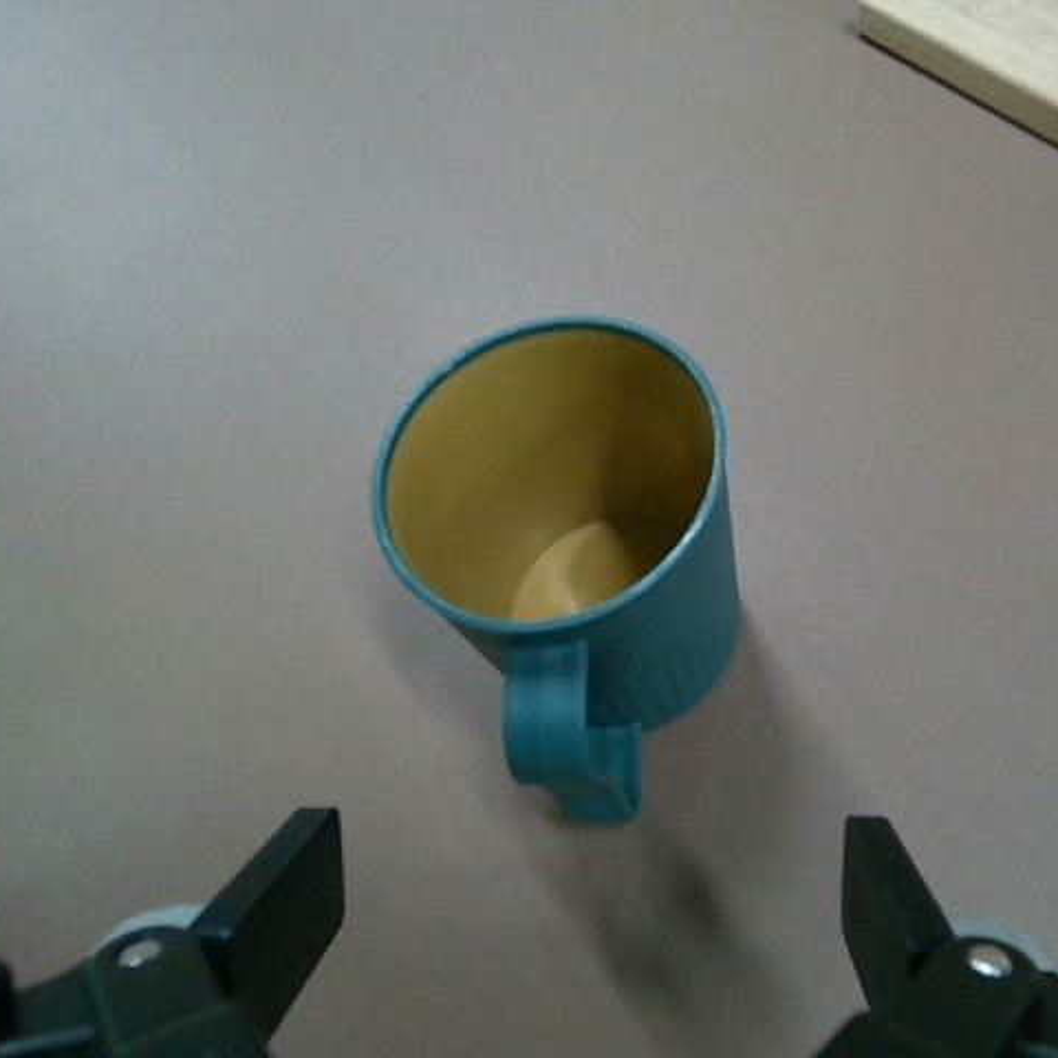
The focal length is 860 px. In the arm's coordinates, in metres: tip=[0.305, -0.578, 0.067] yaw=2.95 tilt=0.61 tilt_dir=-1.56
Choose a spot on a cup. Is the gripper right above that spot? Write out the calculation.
Cup: at (558, 541)
Where the gripper would land: (654, 905)
Error right in the image ≈ -0.027 m
Error up in the image ≈ 0.110 m
Image right, in the arm's axes = (cos(yaw), sin(yaw)) = (cos(2.95), sin(2.95)) = (-0.982, 0.190)
Image up, in the arm's axes = (-sin(yaw), cos(yaw)) = (-0.190, -0.982)
Move = error right * image right + error up * image up = -0.027 * (-0.982, 0.190) + 0.110 * (-0.190, -0.982) = (0.006, -0.113) m
Target = tip + move = (0.305, -0.578) + (0.006, -0.113) = (0.311, -0.691) m
Distance to move = sqrt(0.006^2 + (-0.113)^2) = 0.113 m
Lined up (within 0.02 m)? 0.113 >= 0.02, so no
